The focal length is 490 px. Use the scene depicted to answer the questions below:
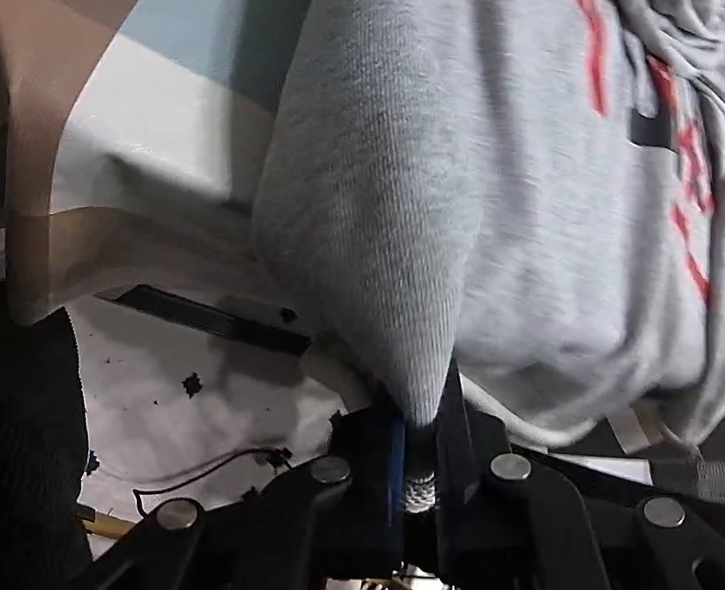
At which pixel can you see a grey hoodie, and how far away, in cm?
[481,119], 15.9 cm

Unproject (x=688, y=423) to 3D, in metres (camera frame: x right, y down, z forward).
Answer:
(0.224, 0.097, 0.285)

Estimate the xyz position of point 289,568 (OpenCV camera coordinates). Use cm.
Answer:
(-1.2, 4.2, 6.7)

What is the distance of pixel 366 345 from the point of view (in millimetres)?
110

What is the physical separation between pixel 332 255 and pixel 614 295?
0.15 m

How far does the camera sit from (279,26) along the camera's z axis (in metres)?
0.12

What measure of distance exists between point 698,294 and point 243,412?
1.511 ft

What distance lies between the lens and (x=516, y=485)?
0.270ft

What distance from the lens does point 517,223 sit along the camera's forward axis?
0.16m

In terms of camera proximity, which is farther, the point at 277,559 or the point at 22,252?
the point at 22,252

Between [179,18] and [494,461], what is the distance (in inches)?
4.91

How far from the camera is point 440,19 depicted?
0.15 meters

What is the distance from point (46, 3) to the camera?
84 millimetres

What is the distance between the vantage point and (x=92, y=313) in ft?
1.47

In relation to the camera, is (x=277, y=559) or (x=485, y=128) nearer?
(x=277, y=559)

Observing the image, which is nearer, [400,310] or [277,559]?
[277,559]

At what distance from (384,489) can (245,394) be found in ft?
1.57

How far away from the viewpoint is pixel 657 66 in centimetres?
27.0
